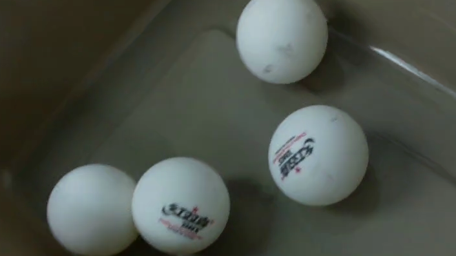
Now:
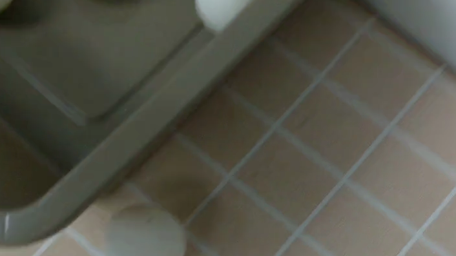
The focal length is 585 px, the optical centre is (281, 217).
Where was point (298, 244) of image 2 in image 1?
out of view
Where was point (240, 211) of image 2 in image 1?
out of view
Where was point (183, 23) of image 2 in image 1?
[451, 243]
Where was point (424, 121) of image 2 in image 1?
out of view
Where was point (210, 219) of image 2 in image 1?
out of view
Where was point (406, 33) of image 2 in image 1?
out of view
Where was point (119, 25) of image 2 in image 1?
[361, 252]
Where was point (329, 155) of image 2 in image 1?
out of view
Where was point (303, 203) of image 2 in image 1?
out of view
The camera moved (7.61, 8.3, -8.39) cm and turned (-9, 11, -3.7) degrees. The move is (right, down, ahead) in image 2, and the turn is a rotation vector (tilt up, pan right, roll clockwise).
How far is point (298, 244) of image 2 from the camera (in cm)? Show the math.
Same point in image 1: out of view, so can't triangulate
Depth by eye ~ 29.7 cm
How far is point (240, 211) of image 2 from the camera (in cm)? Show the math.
Same point in image 1: out of view, so can't triangulate
Depth by eye ~ 30.2 cm
